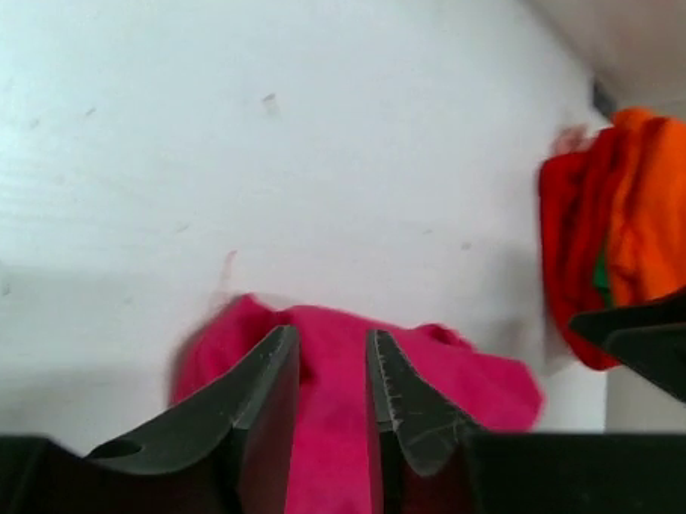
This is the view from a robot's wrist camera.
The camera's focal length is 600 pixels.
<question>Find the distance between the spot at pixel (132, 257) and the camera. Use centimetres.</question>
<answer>22.1 cm</answer>
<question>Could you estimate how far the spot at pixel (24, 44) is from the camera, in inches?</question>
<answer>7.5 in</answer>
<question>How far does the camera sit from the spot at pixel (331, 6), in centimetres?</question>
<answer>30.7 cm</answer>
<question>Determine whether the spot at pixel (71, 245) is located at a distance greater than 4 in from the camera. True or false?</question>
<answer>true</answer>
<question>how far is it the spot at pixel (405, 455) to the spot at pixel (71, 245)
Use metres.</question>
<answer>0.167 m</answer>
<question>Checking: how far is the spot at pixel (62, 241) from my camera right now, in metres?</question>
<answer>0.200 m</answer>
